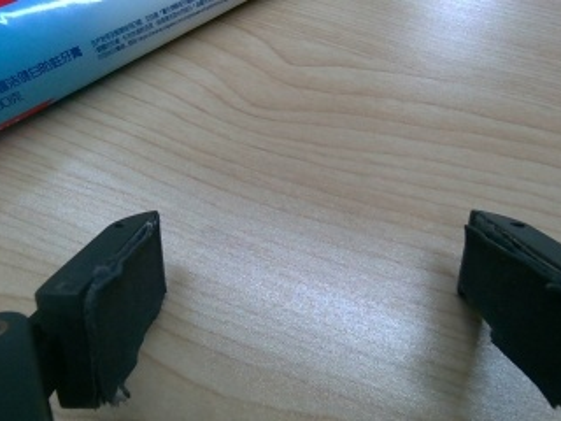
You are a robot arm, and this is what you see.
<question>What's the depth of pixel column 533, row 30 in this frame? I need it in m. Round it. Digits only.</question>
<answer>0.15</answer>
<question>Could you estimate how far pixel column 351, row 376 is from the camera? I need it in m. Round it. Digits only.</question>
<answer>0.09</answer>
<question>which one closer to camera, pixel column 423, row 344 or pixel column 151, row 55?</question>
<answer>pixel column 423, row 344</answer>
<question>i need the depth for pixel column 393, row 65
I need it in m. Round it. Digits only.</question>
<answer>0.14</answer>
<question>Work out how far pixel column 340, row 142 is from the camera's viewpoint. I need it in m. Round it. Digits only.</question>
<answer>0.13</answer>
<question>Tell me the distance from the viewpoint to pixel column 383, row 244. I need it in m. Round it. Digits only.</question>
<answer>0.11</answer>
